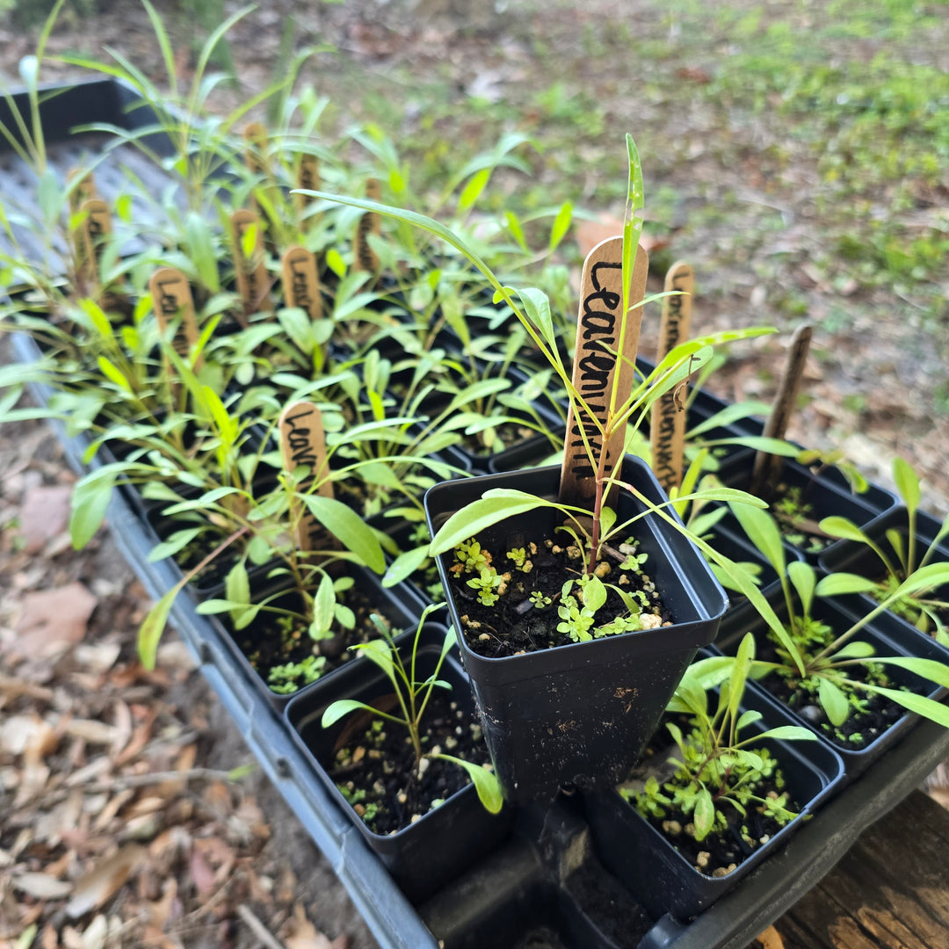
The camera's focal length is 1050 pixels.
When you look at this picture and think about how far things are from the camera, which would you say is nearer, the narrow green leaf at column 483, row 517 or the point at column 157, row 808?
narrow green leaf at column 483, row 517
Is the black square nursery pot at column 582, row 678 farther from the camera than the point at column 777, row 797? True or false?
false
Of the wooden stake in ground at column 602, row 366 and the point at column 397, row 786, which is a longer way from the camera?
point at column 397, row 786
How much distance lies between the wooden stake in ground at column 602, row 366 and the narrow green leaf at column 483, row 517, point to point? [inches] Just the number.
3
